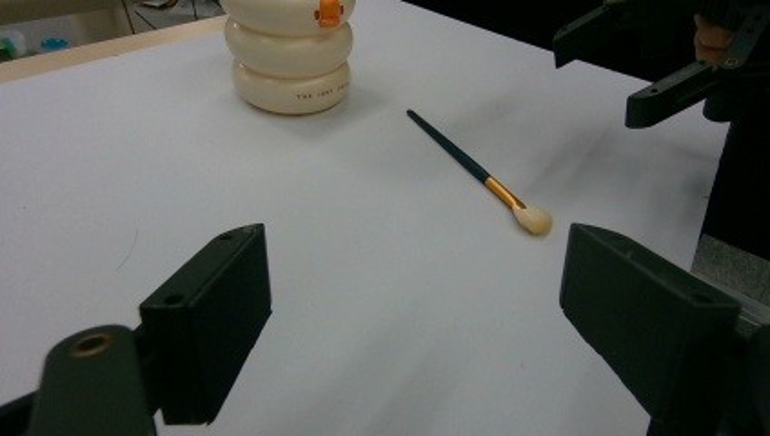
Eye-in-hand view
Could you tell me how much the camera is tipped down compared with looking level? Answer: About 44 deg
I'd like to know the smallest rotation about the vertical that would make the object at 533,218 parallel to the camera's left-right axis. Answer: About 38 deg
